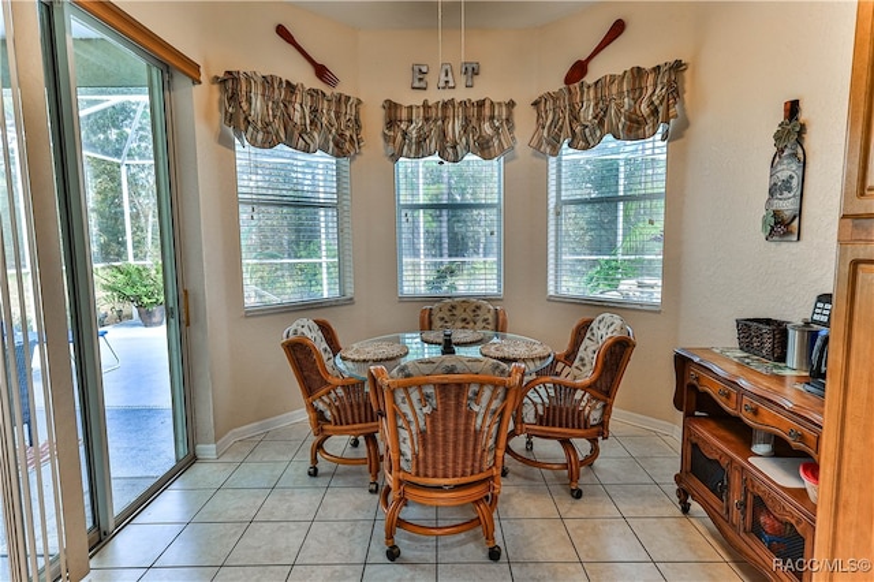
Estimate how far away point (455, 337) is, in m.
2.80
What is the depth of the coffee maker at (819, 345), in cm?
154.9
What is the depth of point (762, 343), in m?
1.92
